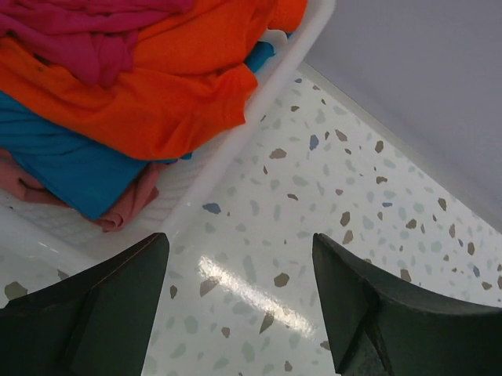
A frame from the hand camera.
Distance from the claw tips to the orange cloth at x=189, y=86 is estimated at 0.170 meters.
